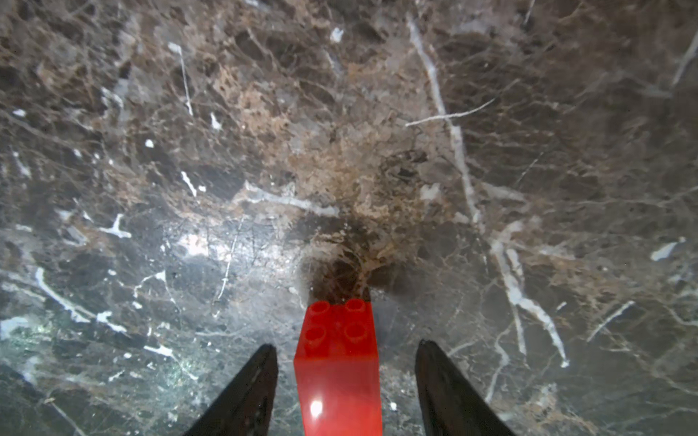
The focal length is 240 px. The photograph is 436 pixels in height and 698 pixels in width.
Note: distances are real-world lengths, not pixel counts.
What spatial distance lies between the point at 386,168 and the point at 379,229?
26 millimetres

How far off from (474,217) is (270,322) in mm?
109

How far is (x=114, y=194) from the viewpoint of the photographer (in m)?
0.107

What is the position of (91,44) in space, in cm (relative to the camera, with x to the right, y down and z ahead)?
(-9.8, -6.1, 9.3)

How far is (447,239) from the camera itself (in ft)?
0.368

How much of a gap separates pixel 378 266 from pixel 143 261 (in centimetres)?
11.1

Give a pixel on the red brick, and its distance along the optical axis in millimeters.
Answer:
[336, 340], 96 millimeters

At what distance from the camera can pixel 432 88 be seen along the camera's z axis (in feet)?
0.317

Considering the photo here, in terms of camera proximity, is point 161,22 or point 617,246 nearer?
point 161,22

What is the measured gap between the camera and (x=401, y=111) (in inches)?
3.88

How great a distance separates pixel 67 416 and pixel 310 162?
0.642ft

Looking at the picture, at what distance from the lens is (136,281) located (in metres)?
0.118

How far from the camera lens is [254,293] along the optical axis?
11.9 centimetres

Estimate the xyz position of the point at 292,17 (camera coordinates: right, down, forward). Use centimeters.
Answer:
(-2.1, -6.9, 9.0)

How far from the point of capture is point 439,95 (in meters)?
0.097

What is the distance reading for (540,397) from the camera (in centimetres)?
13.6

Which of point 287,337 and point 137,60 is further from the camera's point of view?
point 287,337
